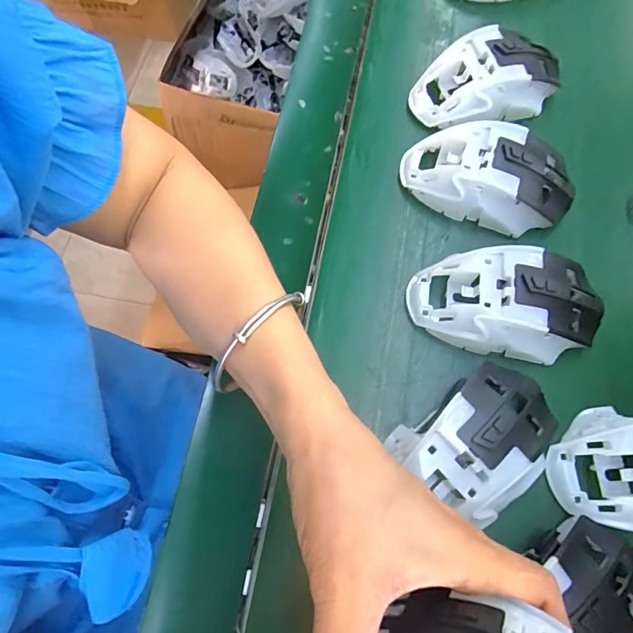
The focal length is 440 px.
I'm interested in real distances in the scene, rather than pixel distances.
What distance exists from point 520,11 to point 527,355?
322mm

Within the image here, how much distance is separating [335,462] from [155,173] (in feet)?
0.676

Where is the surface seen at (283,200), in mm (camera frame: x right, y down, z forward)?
(-24, -85, 326)

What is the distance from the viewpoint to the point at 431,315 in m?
0.281

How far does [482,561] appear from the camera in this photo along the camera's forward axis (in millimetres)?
166

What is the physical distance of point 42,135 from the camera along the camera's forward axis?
0.583ft

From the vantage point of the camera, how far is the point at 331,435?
180 millimetres

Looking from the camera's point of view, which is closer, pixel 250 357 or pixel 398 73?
pixel 250 357

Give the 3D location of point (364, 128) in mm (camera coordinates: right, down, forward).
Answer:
(39, -152, 359)

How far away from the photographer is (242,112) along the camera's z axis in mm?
789

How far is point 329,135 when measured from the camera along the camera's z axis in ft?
1.120

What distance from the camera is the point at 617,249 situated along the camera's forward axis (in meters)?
0.525

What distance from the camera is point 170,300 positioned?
271 mm

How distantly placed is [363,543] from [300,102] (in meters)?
0.320

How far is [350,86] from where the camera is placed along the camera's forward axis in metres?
0.362

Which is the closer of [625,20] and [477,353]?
[477,353]

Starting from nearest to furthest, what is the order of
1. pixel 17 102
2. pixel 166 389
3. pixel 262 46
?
pixel 17 102
pixel 166 389
pixel 262 46

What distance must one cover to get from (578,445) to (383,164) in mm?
231

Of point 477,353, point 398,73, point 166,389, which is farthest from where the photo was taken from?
point 166,389

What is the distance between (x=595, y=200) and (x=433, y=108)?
0.292 m

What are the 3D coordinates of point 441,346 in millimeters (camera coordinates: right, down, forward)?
(82, 20, 291)

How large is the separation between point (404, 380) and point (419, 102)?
218 millimetres

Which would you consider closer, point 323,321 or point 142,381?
point 323,321
